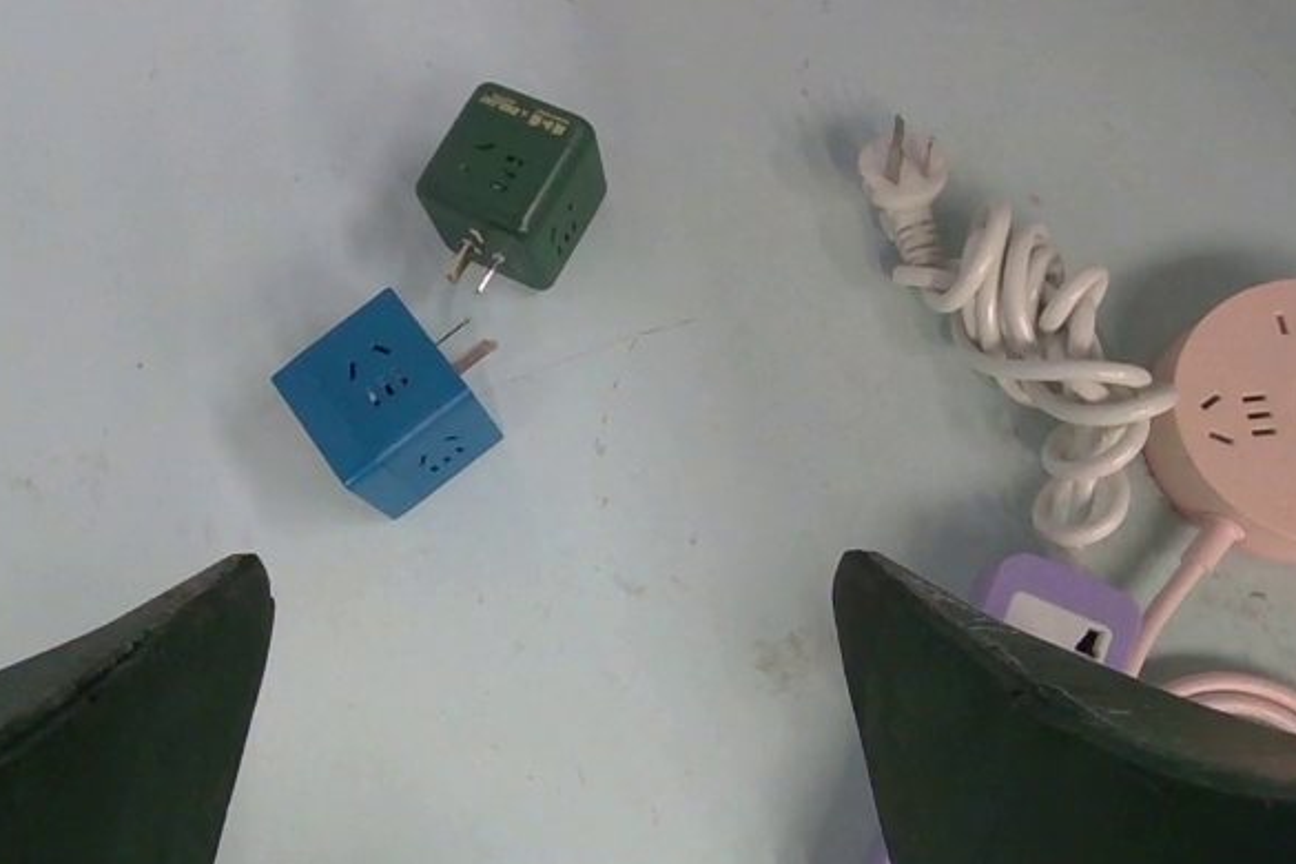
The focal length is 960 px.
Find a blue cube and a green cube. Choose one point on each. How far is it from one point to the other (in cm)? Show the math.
Blue cube: at (386, 404), depth ≈ 35.2 cm
Green cube: at (512, 182), depth ≈ 37.3 cm
Offset across the image ≈ 9.9 cm
Depth offset = 37.3 − 35.2 = 2.1 cm
Total distance = √(offset across the image² + depth offset²) = √(9.9² + 2.1²) = 10.1 cm
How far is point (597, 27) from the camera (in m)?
0.456
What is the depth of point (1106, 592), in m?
0.324
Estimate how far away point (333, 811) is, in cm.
37.2
